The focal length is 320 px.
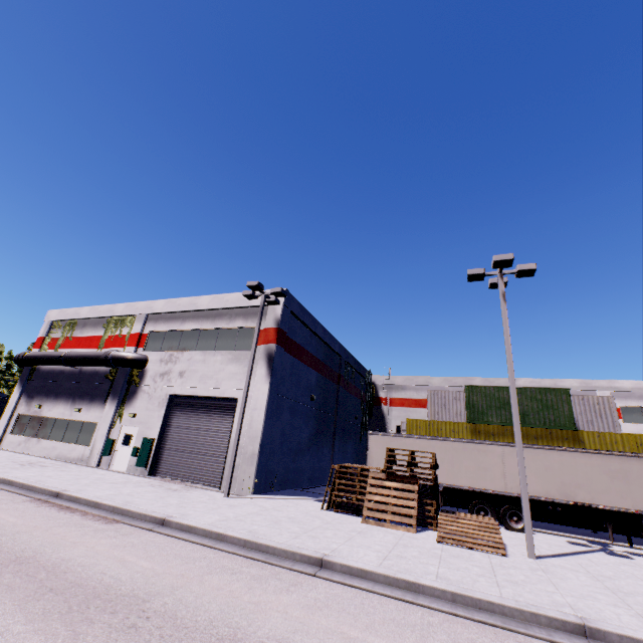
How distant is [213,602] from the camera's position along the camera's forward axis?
219 inches

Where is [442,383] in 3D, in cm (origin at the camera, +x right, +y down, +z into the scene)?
(1304, 665, 3462)

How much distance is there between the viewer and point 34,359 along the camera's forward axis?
78.7 feet

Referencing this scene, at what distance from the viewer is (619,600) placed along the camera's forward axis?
7.02m

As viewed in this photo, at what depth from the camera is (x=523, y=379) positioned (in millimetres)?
31984

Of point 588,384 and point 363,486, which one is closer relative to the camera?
point 363,486

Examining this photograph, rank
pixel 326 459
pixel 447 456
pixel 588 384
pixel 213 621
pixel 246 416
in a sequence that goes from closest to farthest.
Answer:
1. pixel 213 621
2. pixel 246 416
3. pixel 447 456
4. pixel 326 459
5. pixel 588 384

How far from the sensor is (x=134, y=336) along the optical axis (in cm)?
2242

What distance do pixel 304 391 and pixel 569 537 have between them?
14668mm

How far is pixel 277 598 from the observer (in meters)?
5.96

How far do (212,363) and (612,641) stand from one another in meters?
18.2

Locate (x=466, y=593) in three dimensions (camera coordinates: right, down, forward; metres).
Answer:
(2.90, 5.43, 6.42)

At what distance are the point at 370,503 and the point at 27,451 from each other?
24.5 meters

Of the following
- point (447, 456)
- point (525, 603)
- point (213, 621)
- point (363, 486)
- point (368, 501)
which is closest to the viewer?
point (213, 621)

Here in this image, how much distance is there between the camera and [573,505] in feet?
45.0

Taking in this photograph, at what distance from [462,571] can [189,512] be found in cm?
815

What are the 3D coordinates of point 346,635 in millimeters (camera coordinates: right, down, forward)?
(384, 4898, 5016)

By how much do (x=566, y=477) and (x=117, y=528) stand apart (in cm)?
1980

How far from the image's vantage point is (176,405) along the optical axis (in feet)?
63.7

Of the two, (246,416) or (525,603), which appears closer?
(525,603)

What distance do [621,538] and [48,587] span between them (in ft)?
78.2

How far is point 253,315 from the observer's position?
1944cm

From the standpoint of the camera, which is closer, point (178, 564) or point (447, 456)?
point (178, 564)
